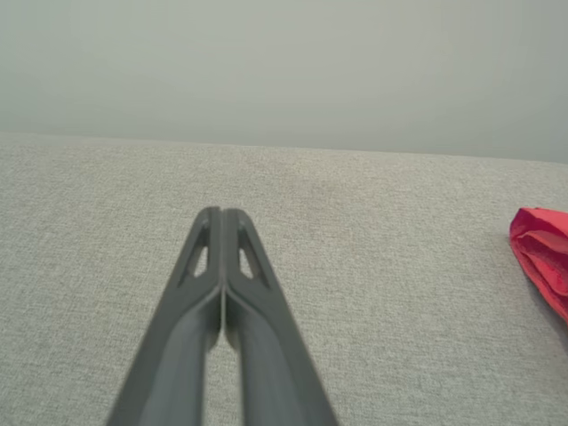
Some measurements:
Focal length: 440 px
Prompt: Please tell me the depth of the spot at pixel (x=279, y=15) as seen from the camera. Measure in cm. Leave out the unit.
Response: 57.7

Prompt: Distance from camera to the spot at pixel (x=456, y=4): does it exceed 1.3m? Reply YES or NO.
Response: NO

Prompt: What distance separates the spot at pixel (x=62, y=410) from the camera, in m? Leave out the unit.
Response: 0.213

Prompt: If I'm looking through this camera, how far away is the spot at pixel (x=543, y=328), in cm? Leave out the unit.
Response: 29.1

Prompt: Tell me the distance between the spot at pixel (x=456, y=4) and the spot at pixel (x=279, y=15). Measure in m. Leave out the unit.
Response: 0.218

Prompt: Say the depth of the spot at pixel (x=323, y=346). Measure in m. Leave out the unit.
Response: 0.260

